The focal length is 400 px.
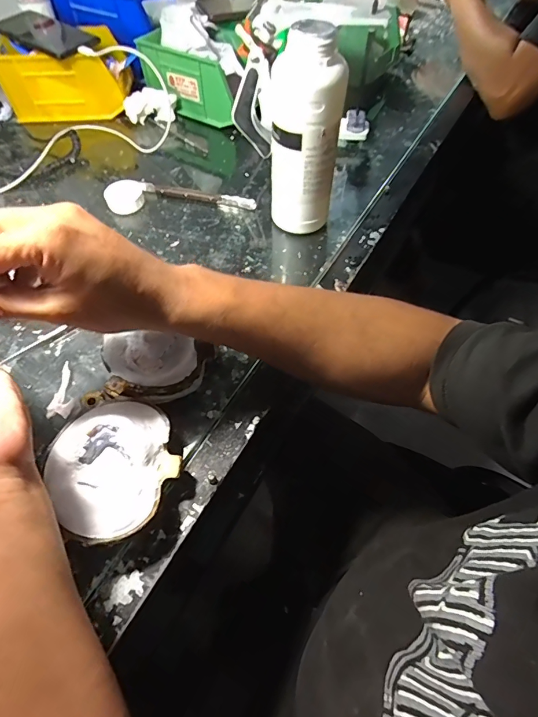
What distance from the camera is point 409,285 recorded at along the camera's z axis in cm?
150.0

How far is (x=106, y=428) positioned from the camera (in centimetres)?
30.2

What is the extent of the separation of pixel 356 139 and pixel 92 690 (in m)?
0.637

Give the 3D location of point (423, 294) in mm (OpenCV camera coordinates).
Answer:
(590, -244, 1518)

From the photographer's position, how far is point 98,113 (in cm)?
60.9

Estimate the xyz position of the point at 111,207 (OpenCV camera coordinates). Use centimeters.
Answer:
(-19.8, -19.0, 49.9)

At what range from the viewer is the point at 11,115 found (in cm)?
62.6

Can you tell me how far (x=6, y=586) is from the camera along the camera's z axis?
192 mm

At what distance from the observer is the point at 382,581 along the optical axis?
0.328 metres

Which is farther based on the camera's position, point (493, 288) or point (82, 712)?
point (493, 288)

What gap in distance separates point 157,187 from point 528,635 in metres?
0.549

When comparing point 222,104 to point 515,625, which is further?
point 222,104

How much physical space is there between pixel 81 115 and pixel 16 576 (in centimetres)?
65.2

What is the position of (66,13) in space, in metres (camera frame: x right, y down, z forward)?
(-0.331, -0.565, 0.651)

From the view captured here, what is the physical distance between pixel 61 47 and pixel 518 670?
37.93 inches

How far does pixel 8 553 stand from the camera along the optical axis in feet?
0.648

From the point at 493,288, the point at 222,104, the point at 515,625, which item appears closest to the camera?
the point at 515,625

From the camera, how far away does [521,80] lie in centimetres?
63.0

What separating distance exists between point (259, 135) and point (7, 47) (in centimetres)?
41.2

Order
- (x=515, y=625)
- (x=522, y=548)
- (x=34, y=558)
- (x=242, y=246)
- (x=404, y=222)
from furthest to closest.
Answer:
(x=404, y=222) > (x=242, y=246) > (x=522, y=548) > (x=34, y=558) > (x=515, y=625)

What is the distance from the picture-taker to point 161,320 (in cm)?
27.3

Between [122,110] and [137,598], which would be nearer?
[137,598]

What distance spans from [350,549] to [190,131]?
663 millimetres
